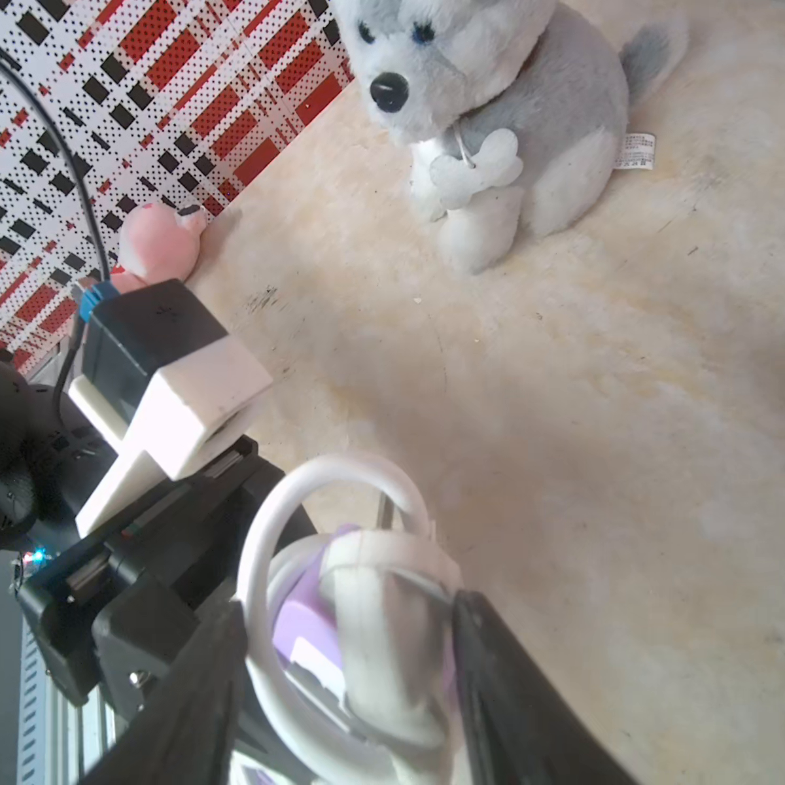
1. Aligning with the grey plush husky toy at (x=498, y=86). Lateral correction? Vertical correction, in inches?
Shift it 3.1 inches right and 4.6 inches up.
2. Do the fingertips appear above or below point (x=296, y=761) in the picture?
The fingertips appear above point (x=296, y=761) in the picture.
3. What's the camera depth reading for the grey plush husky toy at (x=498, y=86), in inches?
I'd estimate 9.2 inches.
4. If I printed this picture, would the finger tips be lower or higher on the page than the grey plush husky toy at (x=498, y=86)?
The finger tips are lower in the picture.
